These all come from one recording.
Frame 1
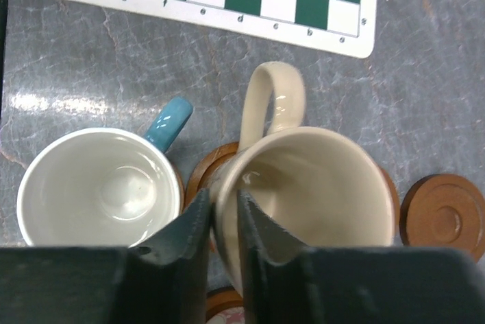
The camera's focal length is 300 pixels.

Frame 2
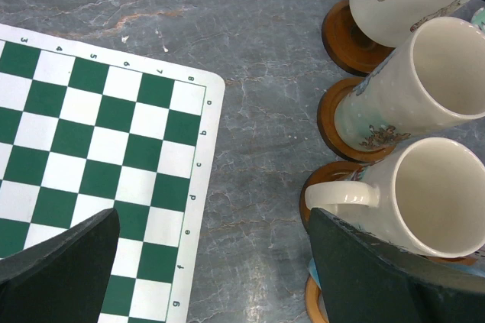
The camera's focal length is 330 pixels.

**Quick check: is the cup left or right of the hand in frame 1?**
Left.

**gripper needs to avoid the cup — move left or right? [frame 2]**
Left.

